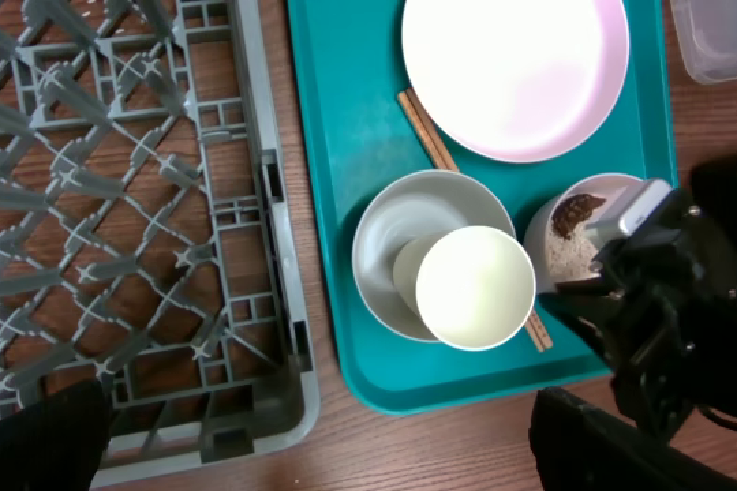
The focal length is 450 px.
In gripper-forward terms, how far away is the white cup at (464, 278) from the tips?
6.4 in
Is the white cup at (464, 278) within 2 in of the gripper's line of approach? (yes/no)
no
